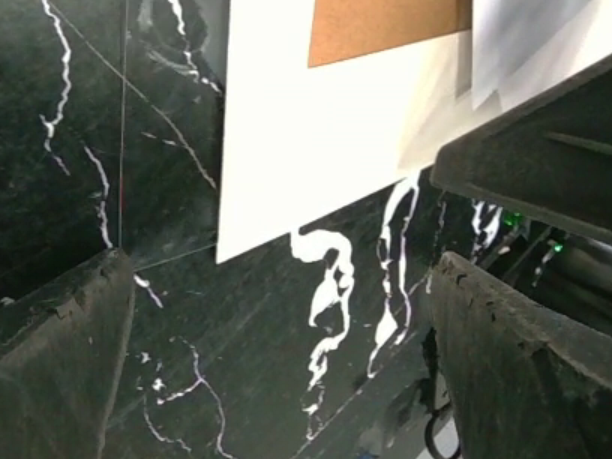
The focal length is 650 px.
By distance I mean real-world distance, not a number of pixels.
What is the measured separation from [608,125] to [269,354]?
0.411ft

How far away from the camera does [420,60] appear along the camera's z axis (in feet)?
0.651

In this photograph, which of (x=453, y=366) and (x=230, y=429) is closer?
(x=453, y=366)

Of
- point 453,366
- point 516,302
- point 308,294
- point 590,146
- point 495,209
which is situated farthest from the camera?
point 495,209

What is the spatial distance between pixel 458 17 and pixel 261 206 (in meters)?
0.090

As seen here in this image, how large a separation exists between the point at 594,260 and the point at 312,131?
0.241m

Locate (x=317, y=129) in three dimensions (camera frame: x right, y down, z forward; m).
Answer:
(0.003, -0.028, 0.178)

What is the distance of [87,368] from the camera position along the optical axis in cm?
12.2

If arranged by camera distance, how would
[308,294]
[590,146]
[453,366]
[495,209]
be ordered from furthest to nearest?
[495,209] → [308,294] → [590,146] → [453,366]

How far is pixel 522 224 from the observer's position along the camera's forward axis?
352 mm

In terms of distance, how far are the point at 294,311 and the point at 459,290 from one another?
9.9cm

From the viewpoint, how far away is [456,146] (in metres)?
0.197

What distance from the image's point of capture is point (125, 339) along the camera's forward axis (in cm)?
15.3

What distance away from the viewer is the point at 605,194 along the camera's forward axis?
6.98 inches

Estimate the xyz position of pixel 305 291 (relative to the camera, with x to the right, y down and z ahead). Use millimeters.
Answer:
(0, 20, 218)

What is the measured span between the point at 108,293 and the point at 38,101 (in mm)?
41

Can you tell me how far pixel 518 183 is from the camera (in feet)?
0.622

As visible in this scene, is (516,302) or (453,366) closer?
(516,302)

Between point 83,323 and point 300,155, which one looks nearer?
point 83,323

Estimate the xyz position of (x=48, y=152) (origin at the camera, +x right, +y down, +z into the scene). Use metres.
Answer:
(-0.050, -0.015, 0.123)

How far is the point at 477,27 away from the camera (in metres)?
0.209

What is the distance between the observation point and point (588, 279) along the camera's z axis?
1.157ft
